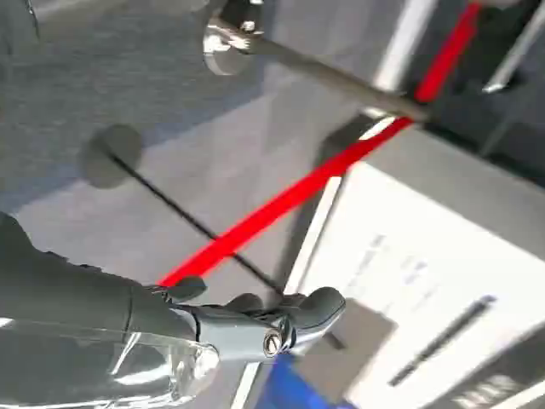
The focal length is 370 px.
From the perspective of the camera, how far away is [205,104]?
1.823 metres

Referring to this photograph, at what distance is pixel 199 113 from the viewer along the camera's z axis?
1824mm

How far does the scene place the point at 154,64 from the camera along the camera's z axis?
4.719 feet

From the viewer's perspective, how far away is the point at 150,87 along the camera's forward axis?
1.482 metres

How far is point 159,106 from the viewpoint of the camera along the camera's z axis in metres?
1.585

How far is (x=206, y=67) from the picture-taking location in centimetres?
169.3

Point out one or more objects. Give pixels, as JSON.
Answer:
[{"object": "red barrier belt", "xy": [292, 196]}]
